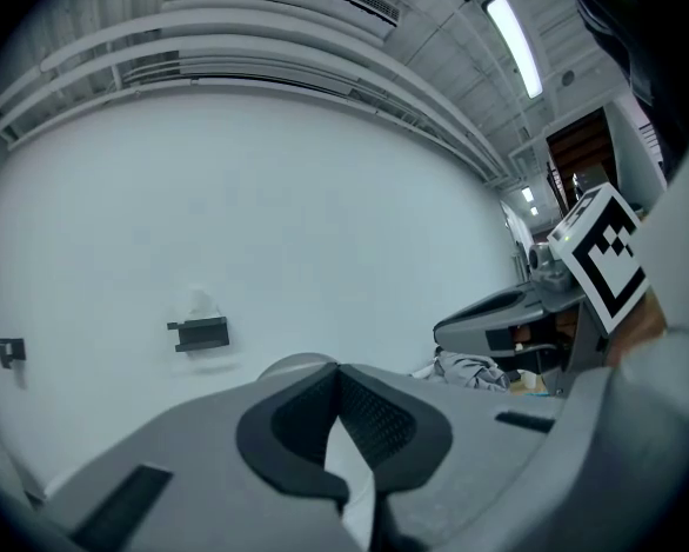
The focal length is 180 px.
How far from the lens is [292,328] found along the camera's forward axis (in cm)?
64.6

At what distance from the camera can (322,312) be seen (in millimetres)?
719

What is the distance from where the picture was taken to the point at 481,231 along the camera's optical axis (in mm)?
1827

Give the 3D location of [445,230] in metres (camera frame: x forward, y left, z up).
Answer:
(1.356, -0.838, 0.384)

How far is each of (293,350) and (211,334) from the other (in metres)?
0.30

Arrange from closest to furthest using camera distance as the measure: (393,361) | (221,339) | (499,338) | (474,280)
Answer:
(499,338) → (221,339) → (393,361) → (474,280)

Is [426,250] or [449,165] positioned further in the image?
[449,165]

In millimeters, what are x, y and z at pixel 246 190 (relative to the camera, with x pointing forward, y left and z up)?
(686, 434, 387)

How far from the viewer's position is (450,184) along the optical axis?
174.4 cm

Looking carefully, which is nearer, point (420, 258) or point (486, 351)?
point (486, 351)

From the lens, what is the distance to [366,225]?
949 mm

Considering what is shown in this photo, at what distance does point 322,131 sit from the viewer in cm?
100.5

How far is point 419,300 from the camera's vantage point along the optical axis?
0.99 meters

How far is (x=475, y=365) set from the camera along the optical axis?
0.56 meters

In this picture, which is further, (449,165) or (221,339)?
(449,165)

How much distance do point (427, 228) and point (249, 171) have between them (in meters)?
1.18

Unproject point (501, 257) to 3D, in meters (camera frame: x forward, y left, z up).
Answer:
(2.034, -2.194, 0.272)

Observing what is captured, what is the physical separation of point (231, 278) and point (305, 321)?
0.33 metres

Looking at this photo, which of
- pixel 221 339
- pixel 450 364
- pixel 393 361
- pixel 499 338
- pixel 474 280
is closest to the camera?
pixel 499 338

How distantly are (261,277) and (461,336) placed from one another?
66.1 centimetres

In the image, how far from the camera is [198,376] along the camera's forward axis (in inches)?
17.69

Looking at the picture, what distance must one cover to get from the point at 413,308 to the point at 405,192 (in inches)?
33.38

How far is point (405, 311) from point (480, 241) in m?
1.54
